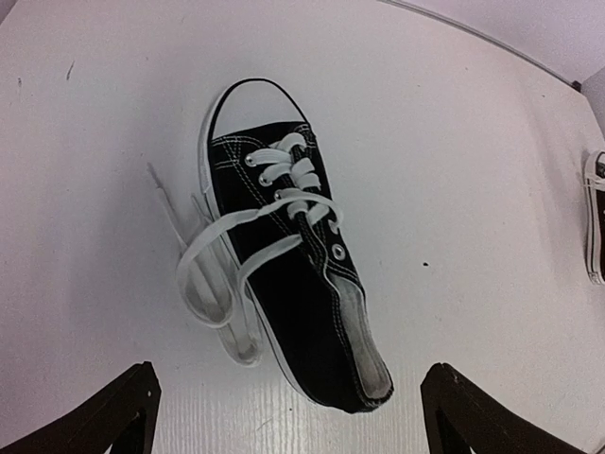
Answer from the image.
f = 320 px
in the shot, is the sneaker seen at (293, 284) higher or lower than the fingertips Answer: higher
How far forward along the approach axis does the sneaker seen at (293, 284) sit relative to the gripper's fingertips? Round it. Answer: 4 inches
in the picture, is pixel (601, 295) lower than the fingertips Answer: no
